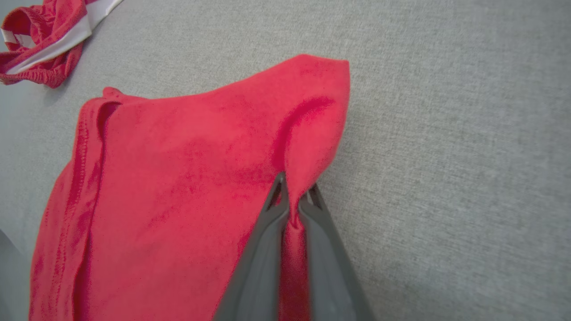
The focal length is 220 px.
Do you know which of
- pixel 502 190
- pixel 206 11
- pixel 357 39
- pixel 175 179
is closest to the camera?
pixel 502 190

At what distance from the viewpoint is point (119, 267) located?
134 mm

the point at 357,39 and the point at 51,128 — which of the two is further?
the point at 51,128

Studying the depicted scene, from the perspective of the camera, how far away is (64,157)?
0.743 ft

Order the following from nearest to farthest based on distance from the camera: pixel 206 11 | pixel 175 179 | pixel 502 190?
pixel 502 190 → pixel 175 179 → pixel 206 11

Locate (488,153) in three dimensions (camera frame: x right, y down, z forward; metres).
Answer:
(0.108, -0.003, 0.114)

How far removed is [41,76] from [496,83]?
17.28 inches

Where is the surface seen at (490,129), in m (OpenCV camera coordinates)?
(0.113, -0.017, 0.117)

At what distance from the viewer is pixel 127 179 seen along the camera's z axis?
149 millimetres

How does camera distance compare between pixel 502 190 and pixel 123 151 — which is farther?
pixel 123 151

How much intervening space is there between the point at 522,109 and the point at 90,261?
28.4 cm

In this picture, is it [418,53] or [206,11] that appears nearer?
[418,53]

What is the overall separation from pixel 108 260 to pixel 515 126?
256 mm

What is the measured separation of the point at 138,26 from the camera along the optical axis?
0.887 feet

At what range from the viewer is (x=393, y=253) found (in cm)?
11.2

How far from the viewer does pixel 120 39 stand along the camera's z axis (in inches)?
10.67

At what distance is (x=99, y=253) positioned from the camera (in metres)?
0.14

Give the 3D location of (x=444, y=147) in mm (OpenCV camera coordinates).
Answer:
(89, -7, 121)

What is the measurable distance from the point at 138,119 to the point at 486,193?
213 millimetres

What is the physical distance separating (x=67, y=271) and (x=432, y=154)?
245 millimetres

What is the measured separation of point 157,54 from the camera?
230 millimetres

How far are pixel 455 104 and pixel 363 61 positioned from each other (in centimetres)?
6.4

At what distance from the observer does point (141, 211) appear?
141 mm
